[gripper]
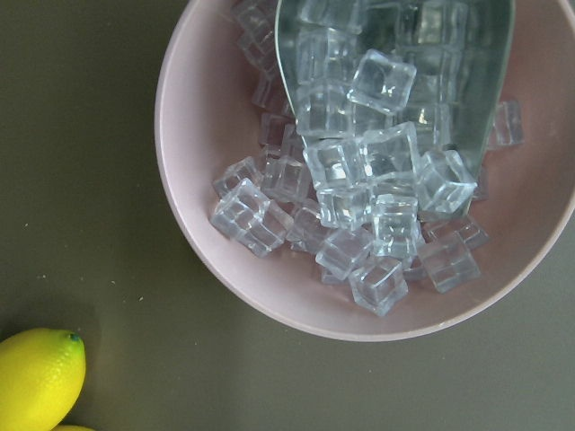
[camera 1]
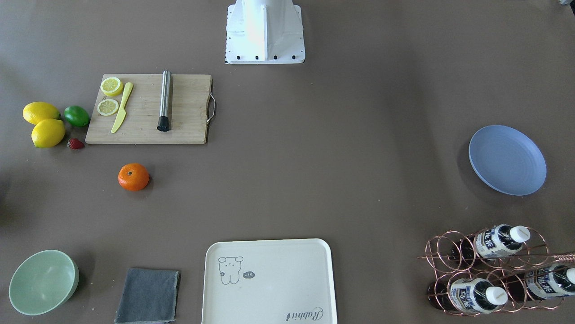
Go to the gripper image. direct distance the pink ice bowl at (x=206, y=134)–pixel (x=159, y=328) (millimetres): 160
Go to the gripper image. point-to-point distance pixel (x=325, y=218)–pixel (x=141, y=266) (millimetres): 159
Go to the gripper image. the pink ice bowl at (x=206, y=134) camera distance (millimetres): 234
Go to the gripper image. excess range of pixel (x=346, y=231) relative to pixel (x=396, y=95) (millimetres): 28
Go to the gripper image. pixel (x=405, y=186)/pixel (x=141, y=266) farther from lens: pixel (x=141, y=266)
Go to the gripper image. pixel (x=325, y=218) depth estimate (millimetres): 215
